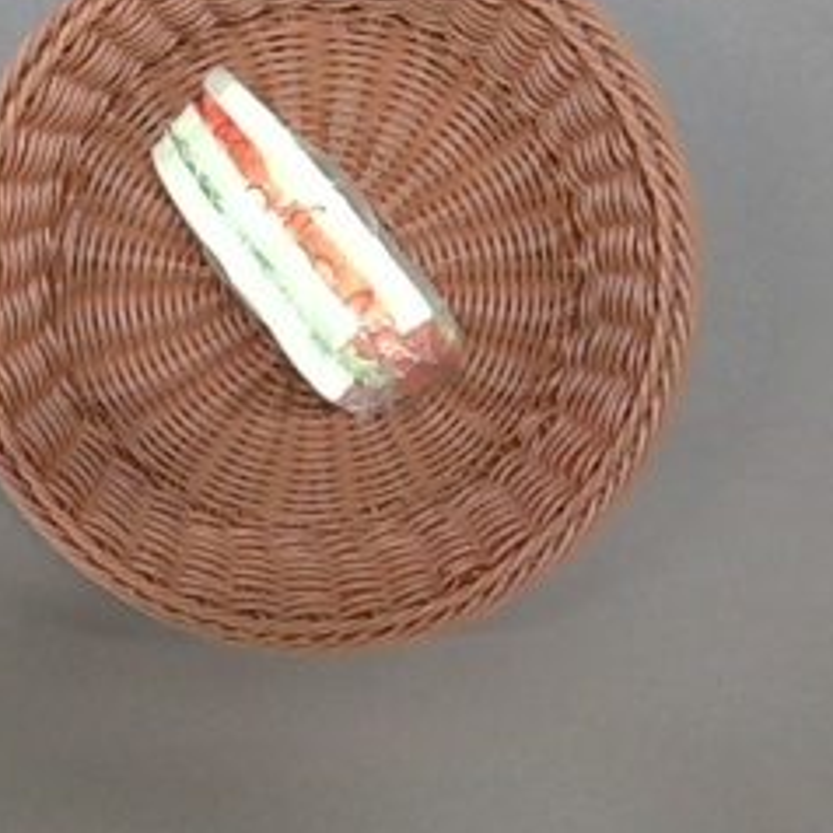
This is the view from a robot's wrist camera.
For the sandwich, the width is 5.2 cm.
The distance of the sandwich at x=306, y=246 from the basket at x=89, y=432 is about 14.9 cm.
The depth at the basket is 57.9 cm.
